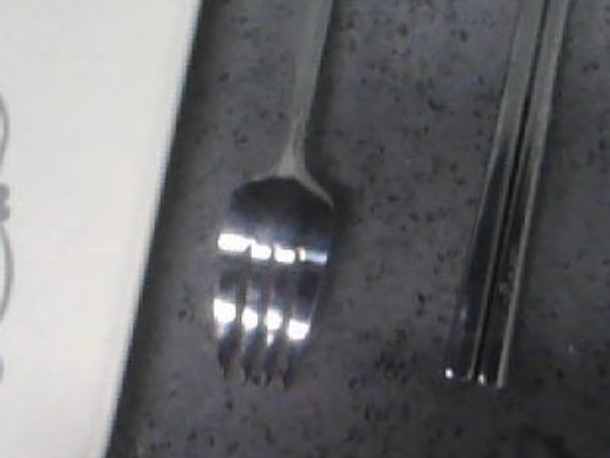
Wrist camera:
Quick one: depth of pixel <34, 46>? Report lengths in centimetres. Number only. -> 23
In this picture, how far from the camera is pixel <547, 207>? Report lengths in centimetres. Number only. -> 23
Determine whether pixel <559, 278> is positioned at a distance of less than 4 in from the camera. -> No.
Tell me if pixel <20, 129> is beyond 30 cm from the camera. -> No.
